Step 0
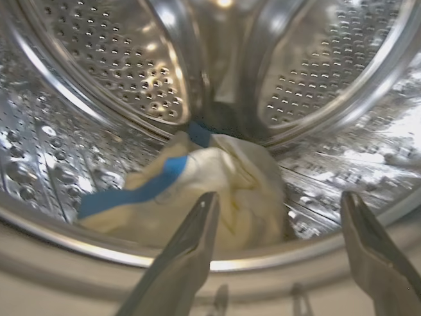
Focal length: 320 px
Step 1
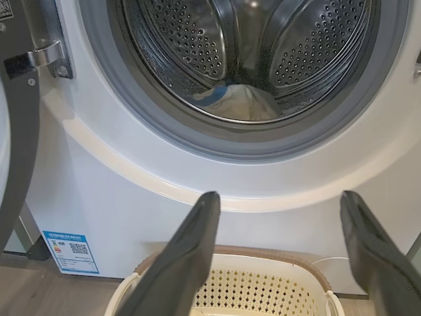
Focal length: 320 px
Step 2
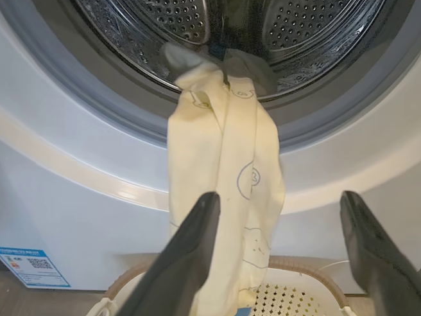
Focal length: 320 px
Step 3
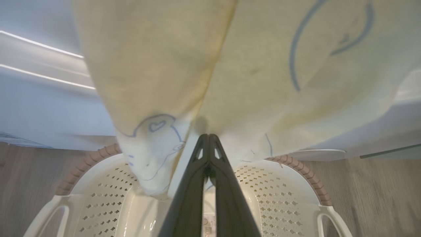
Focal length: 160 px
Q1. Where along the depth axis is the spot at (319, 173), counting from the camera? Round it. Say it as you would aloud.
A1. Thirty-six centimetres

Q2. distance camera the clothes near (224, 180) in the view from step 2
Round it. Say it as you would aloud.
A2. Thirty centimetres

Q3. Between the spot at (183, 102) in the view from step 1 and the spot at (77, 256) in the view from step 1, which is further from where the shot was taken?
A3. The spot at (77, 256) in the view from step 1

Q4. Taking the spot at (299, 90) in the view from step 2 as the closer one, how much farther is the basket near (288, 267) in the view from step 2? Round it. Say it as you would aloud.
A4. Eight centimetres

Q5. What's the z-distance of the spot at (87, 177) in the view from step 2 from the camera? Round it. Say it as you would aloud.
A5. Thirty-five centimetres

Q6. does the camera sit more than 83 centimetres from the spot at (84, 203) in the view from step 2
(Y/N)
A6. N

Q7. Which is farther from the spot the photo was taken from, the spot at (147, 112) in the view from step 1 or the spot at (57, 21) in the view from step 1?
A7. The spot at (147, 112) in the view from step 1

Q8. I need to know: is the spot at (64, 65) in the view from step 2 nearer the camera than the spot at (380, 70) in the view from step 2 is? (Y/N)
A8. N

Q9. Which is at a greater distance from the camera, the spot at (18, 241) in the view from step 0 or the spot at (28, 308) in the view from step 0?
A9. The spot at (18, 241) in the view from step 0

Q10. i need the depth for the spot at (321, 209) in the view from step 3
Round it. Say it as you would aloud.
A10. Sixteen centimetres

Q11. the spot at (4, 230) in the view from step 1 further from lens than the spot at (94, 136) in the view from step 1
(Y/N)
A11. N

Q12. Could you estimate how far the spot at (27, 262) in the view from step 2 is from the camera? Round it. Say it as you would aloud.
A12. Forty-nine centimetres

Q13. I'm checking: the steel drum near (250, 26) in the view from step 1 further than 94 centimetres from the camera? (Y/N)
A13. N

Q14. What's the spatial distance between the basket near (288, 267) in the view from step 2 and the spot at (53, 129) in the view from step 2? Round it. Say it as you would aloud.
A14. Thirty-one centimetres

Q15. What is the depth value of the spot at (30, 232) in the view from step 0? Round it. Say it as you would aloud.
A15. Twenty centimetres

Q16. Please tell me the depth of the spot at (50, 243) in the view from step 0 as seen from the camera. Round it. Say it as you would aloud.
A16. Twenty centimetres

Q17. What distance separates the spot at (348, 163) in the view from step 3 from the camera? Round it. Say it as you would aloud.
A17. Thirty-nine centimetres

